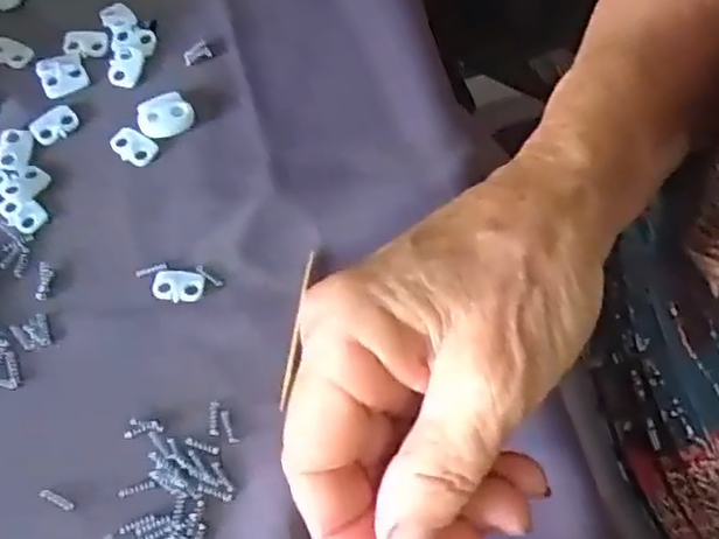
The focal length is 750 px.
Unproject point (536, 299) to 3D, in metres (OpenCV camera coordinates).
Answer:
(0.043, 0.007, 0.185)

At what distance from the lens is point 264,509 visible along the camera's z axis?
0.826 ft

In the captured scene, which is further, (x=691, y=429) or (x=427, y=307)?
(x=691, y=429)

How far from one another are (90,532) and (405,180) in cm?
17.2

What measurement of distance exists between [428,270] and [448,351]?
0.021m

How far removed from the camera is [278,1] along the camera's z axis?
343 millimetres

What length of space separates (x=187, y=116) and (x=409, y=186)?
95 millimetres

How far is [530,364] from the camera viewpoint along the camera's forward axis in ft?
0.595

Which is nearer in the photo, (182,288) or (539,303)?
(539,303)

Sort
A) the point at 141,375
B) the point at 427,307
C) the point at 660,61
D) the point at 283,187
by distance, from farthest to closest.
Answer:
the point at 283,187, the point at 141,375, the point at 660,61, the point at 427,307

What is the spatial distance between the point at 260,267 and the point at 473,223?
0.116 m

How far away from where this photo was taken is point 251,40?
0.336 meters

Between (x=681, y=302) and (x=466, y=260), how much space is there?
0.135 meters

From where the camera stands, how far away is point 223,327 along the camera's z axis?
277 millimetres

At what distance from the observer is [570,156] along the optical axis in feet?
0.673

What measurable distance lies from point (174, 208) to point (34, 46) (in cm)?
10.2

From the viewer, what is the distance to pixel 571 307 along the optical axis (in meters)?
0.188

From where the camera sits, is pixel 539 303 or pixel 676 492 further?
pixel 676 492

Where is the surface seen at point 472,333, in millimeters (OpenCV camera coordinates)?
(27, 15, 182)

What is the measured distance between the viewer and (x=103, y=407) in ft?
0.867

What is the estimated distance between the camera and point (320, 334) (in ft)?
0.614

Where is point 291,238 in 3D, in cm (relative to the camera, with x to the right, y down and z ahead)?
(-2.7, -1.2, 29.2)

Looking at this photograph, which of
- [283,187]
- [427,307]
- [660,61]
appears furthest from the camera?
[283,187]
